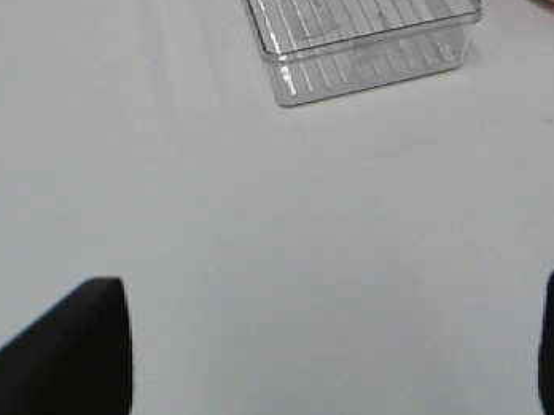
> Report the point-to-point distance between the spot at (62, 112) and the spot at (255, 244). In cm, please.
approx. 15.2 cm
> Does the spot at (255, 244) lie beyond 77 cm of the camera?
no
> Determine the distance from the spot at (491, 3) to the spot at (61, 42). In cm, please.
approx. 28.5 cm
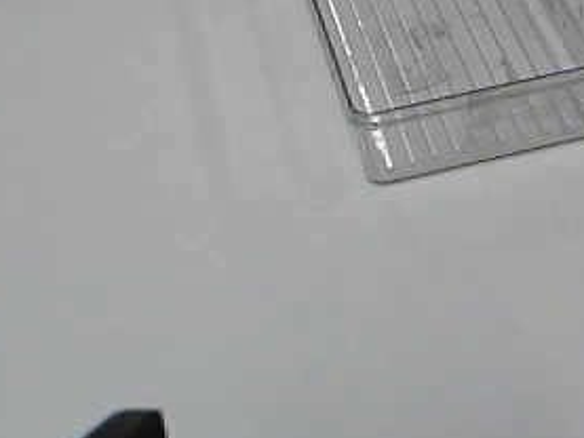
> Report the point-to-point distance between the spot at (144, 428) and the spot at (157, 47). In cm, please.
approx. 45.2 cm
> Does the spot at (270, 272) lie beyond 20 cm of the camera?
yes
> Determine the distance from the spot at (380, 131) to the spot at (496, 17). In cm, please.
approx. 13.1 cm
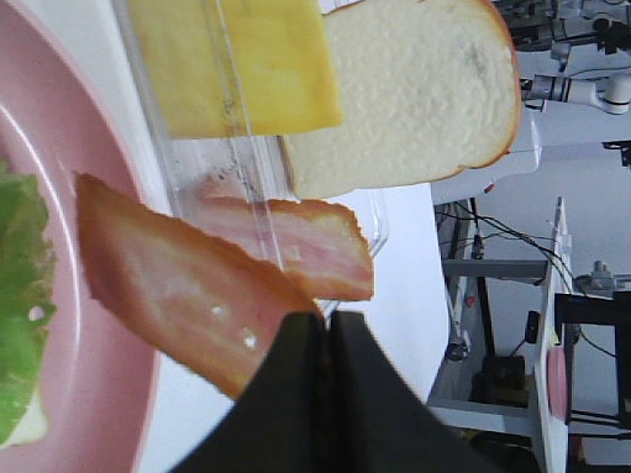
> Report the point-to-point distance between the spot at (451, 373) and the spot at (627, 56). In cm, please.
approx. 190.8 cm
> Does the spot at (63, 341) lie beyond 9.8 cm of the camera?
yes
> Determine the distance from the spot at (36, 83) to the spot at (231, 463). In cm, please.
approx. 14.9 cm
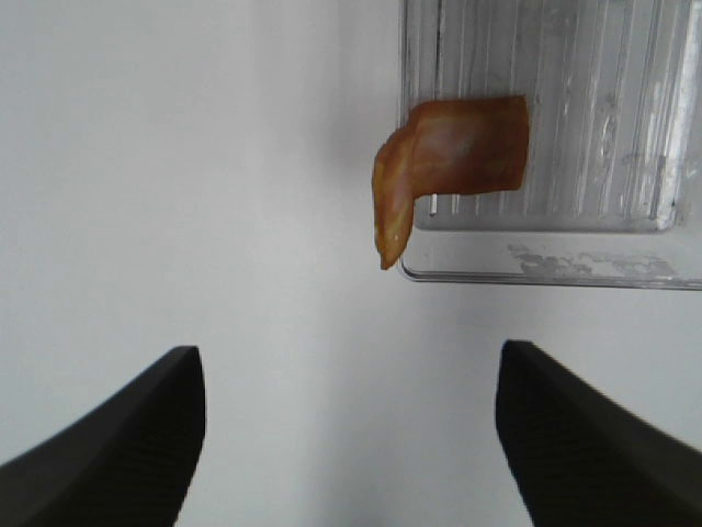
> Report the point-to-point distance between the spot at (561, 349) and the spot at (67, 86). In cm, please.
approx. 26.7 cm
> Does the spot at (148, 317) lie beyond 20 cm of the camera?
yes
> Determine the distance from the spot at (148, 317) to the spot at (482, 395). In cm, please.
approx. 17.8 cm
